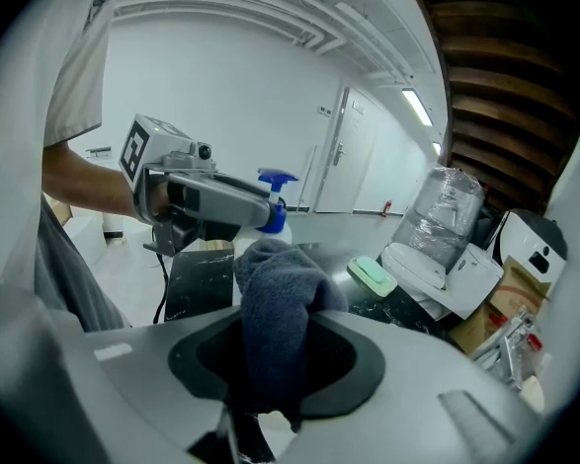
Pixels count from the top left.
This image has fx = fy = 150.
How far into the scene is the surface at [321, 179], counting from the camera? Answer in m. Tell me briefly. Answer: The depth at the surface at [321, 179] is 2.186 m.
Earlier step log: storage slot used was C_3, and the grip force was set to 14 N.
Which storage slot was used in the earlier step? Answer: The storage slot used was C_3.
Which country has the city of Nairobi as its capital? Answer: Nairobi is the capital of Kenya.
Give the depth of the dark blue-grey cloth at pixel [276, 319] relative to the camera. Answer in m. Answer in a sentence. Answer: The depth at the dark blue-grey cloth at pixel [276, 319] is 0.070 m.
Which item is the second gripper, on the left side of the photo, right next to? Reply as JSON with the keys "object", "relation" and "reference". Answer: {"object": "second gripper", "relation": "next to", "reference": "bottle with a blue pump top"}
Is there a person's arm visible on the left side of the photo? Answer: Yes, a person's bare forearm can be seen on the left.
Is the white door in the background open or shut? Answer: Shut
